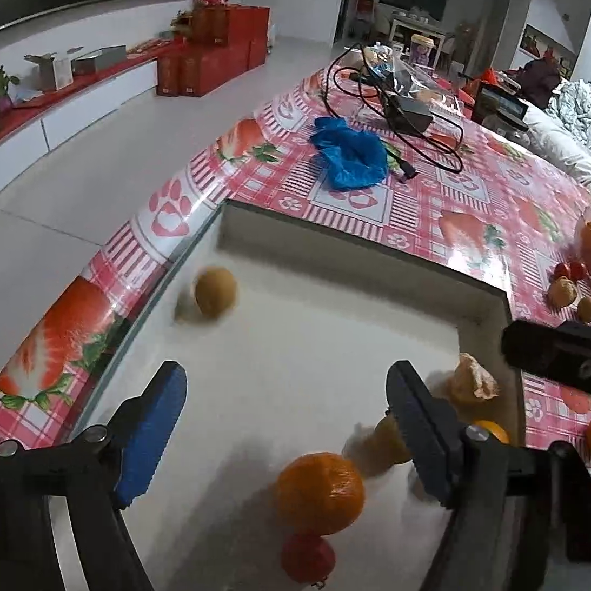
Which direction, right or left in the image, do you nudge the orange located at (x=319, y=491) to move it nearer the brown-yellow round fruit located at (x=217, y=283)? left
If I nudge the brown-yellow round fruit located at (x=217, y=283) away from the orange located at (x=319, y=491), which way does it travel in the photo, right or left? left
If you pan a magnifier upward starting at the photo's bottom edge, which of the brown-yellow round fruit located at (x=217, y=283) or the orange located at (x=319, y=491) does it pass over first? the orange
